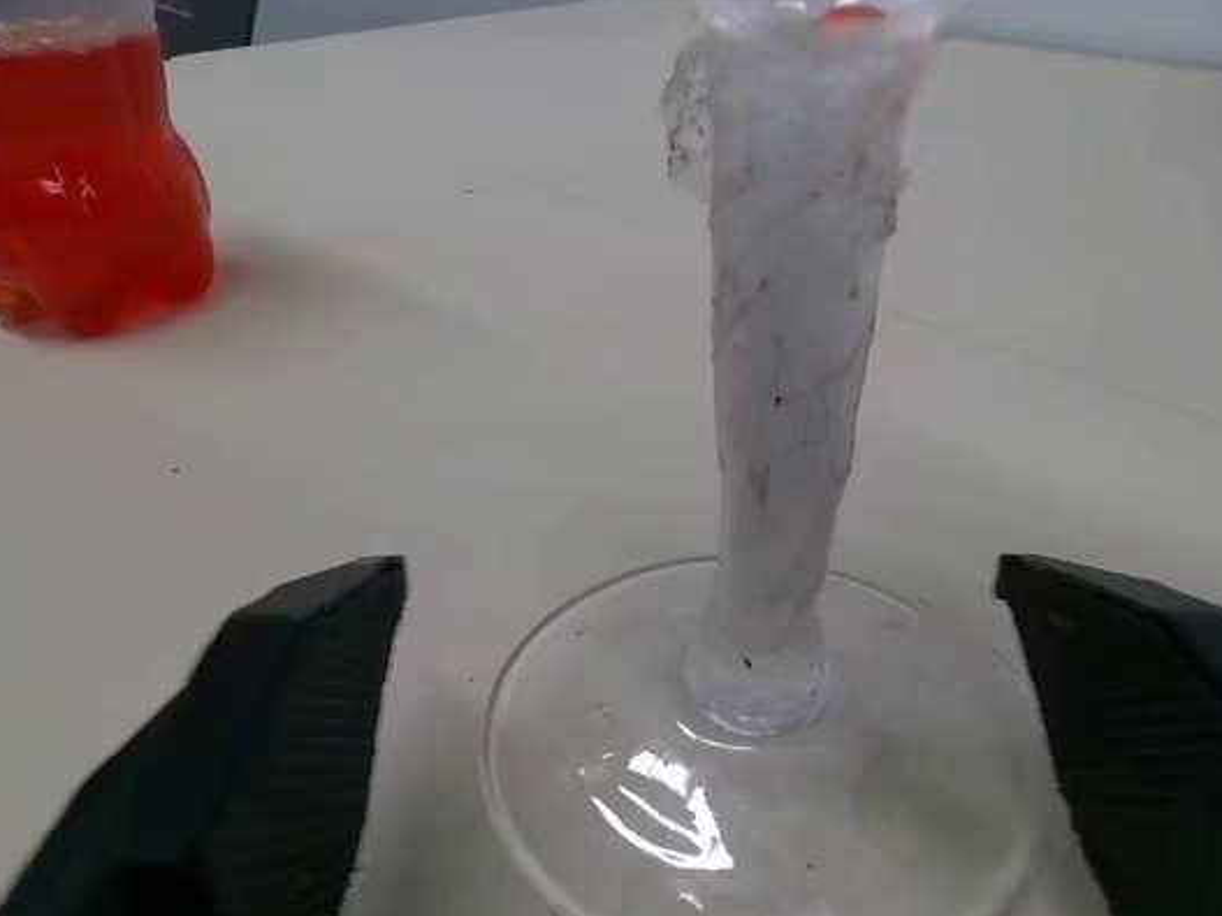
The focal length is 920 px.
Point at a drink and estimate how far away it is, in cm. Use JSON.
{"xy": [68, 184], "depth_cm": 20.3}
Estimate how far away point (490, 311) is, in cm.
23.5
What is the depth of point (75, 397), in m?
0.201
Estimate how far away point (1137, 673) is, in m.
0.076
